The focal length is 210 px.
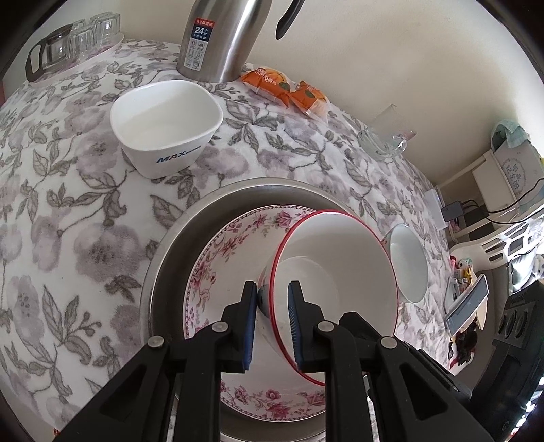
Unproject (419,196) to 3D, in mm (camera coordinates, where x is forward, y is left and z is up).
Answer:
(449, -397, 100)

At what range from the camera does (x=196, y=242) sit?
0.138 m

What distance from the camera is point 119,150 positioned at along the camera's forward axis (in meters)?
0.182

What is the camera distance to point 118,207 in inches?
6.56

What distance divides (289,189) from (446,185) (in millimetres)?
741

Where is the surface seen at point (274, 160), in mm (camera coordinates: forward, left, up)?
(268, -5, 99)

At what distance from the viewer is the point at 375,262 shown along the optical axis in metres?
0.154

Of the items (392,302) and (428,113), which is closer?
(392,302)

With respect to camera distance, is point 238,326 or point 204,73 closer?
point 238,326

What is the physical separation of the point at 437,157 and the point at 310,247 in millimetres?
679

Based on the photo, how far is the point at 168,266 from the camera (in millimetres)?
123

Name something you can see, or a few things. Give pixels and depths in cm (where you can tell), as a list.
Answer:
- tilted red-rimmed bowl (334, 269): 17.0 cm
- square white bowl (167, 127): 21.6 cm
- table (68, 204)

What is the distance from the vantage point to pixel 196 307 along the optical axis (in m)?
0.129

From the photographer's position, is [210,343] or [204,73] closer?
[210,343]

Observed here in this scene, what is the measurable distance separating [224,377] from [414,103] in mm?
664

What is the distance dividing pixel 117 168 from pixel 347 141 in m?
0.391

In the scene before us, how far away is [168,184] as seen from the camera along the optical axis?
0.198 m

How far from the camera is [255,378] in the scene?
0.445ft
